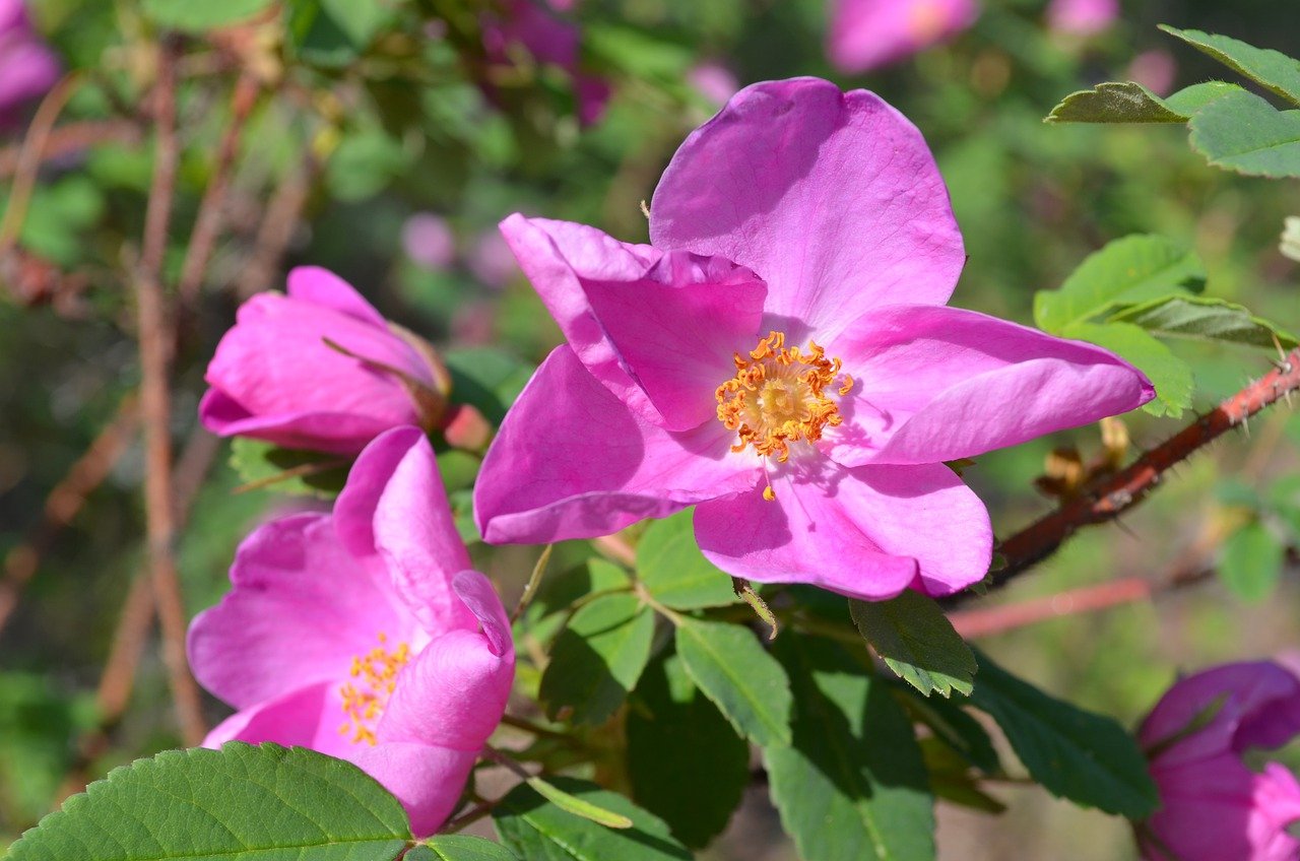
[request] How wide is the blurred pink flower in background at (365, 635) from the gripper's point of view (mm)? Reply in plain English.
[reply] Best guess: 36 millimeters.
[request] What's the actual width across the green leaf at (684, 754) (mm)? Reply in plain English.
[reply] Just about 12 millimeters.
[request] Could you work out the distance between the small green leaflet at (917, 642) and the green leaf at (684, 754) (mm)? Reply in plain English.
[reply] Approximately 39 millimeters.
[request] Could you tell me how long the large pink petal at (966, 387) is in the real world (mm)? Reply in plain English.
[reply] About 26 millimeters, I think.
